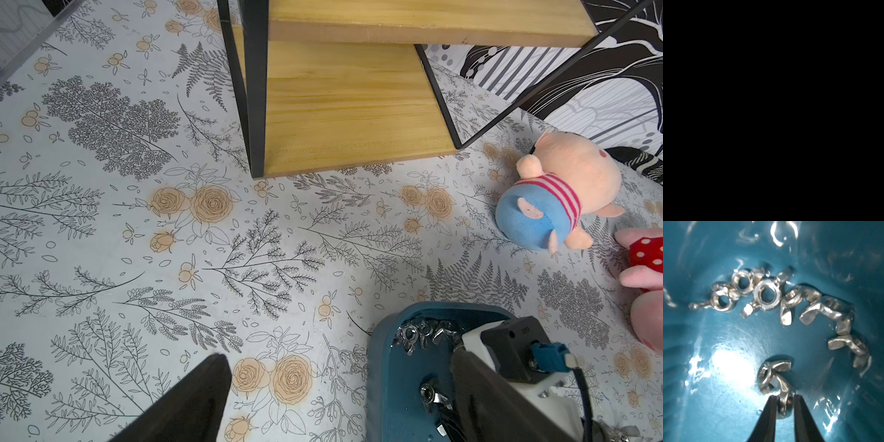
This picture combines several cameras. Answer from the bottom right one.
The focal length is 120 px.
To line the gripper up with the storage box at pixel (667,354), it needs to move 8.5 cm to the left.
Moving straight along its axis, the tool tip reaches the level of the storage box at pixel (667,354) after 1.0 cm.
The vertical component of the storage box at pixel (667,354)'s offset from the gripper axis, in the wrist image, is 3.4 cm up.
